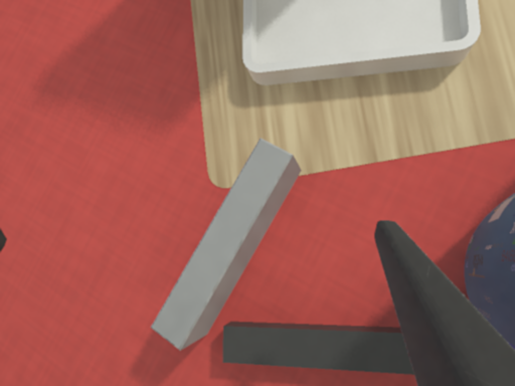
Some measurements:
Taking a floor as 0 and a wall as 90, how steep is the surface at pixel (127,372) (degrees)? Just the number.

0

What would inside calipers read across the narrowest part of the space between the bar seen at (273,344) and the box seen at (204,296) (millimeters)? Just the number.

7

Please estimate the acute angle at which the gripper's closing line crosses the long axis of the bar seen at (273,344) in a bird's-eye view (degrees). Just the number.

0

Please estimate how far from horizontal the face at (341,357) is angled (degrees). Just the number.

0

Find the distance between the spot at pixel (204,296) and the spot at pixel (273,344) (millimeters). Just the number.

38

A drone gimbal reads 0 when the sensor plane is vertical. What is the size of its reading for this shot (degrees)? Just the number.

74

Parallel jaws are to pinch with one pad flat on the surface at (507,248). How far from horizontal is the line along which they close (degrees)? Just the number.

4

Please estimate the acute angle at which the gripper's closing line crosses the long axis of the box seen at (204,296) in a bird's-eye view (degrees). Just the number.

59

